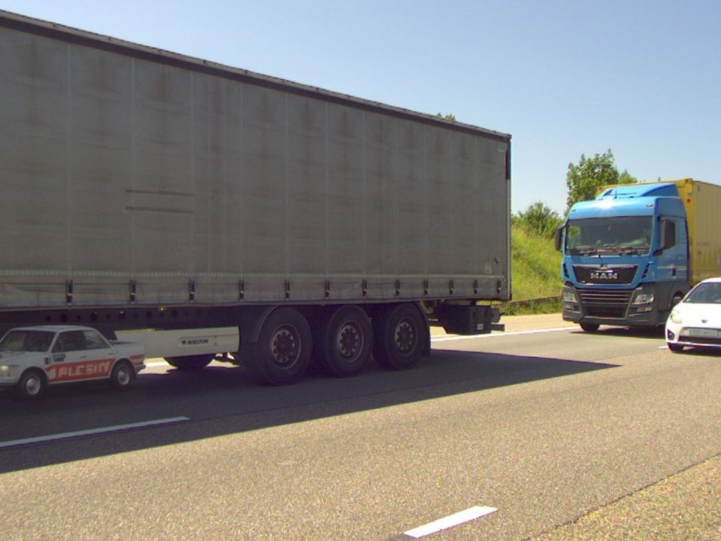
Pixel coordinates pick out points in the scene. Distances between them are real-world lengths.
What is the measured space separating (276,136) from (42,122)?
10.6 feet

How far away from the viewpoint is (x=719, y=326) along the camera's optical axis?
15.1 metres

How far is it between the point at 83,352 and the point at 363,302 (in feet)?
16.9

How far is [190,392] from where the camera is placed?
896cm

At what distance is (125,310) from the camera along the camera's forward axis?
825cm

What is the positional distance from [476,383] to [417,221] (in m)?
2.75

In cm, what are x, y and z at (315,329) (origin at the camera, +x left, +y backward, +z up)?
(66, -1066, -82)

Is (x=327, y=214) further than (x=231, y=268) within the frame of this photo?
Yes

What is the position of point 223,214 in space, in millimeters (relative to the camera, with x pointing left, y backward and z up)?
(1681, -8940, 659)

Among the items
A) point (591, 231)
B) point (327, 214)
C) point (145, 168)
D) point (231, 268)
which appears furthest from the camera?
point (591, 231)

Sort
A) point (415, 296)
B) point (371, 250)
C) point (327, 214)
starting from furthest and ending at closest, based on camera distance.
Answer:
point (415, 296), point (371, 250), point (327, 214)

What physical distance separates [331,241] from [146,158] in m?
3.14

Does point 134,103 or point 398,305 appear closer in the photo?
point 134,103

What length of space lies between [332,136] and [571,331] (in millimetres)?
11546

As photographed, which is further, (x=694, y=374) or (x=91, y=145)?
(x=694, y=374)

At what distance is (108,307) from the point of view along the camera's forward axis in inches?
317

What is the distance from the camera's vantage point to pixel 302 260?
9.97 m

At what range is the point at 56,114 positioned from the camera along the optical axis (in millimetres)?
7271

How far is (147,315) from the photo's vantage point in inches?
344

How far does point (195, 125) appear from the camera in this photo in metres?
8.62

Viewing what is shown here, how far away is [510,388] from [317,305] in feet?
9.61

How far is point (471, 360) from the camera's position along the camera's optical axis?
1299 centimetres

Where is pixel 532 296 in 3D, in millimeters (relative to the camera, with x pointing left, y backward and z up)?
(-6787, -31244, -1019)
